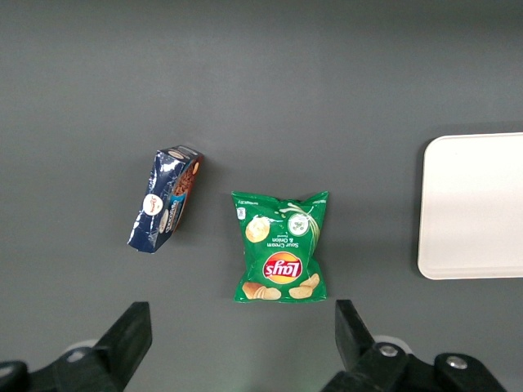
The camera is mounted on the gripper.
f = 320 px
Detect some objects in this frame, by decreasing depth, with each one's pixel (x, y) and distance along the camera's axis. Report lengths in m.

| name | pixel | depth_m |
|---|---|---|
| white rectangular tray | [471, 220] | 0.564 |
| green chip bag | [280, 238] | 0.517 |
| dark blue snack box | [174, 170] | 0.449 |

